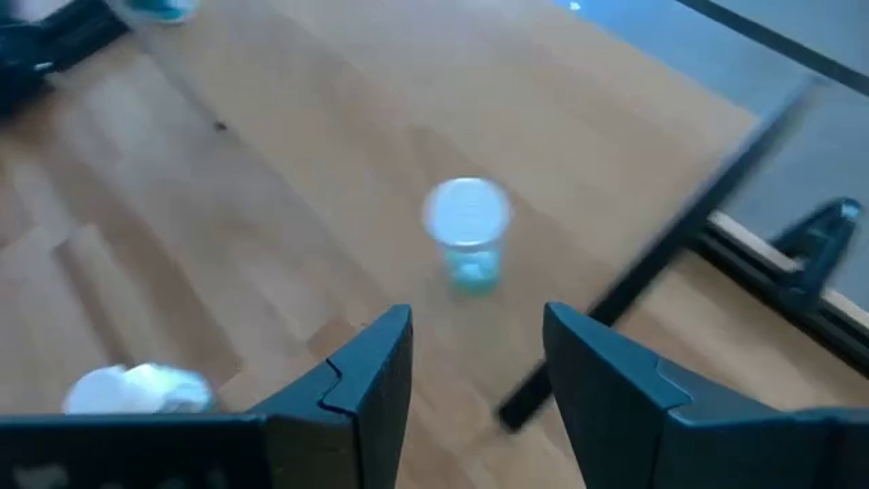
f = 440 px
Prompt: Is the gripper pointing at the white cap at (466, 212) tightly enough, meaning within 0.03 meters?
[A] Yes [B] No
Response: [A]

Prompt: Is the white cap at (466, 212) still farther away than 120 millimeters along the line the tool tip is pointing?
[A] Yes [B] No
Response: [B]

